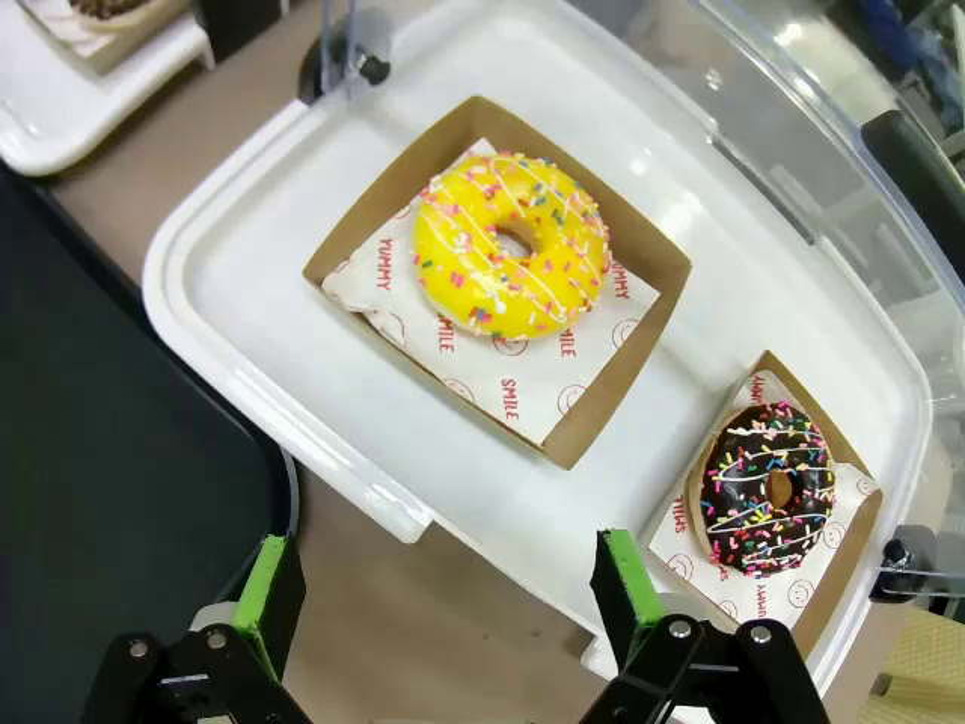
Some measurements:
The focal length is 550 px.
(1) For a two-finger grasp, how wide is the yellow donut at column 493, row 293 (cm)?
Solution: 8.8 centimeters.
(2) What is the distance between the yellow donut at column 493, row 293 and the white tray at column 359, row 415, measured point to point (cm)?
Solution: 8.0 centimeters.
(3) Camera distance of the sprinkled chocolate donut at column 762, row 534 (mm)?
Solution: 237 millimeters.
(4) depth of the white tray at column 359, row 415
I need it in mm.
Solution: 237 millimeters.
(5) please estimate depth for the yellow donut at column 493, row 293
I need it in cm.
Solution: 22.7 centimeters.
